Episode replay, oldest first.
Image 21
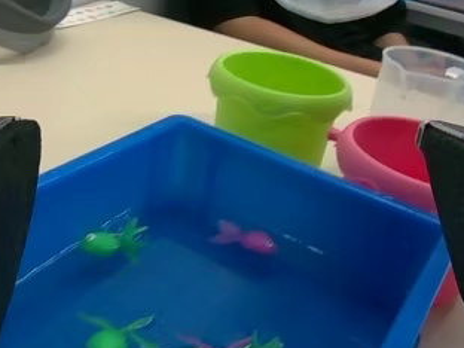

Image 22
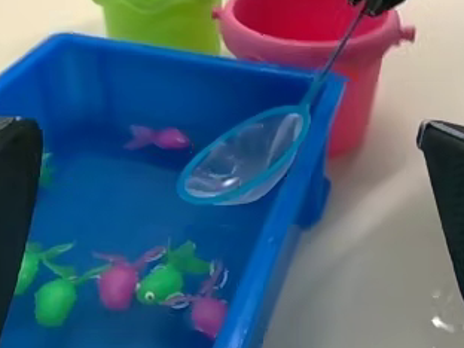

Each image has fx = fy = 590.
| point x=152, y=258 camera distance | 31.4cm |
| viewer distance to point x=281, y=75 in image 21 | 53.1cm |
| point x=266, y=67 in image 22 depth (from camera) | 34.3cm |
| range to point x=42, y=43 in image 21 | 71.9cm |
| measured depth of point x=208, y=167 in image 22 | 29.6cm |
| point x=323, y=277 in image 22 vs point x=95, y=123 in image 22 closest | point x=323, y=277 in image 22 |
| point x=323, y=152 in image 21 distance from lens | 48.4cm |
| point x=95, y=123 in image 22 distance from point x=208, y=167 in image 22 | 14.9cm |
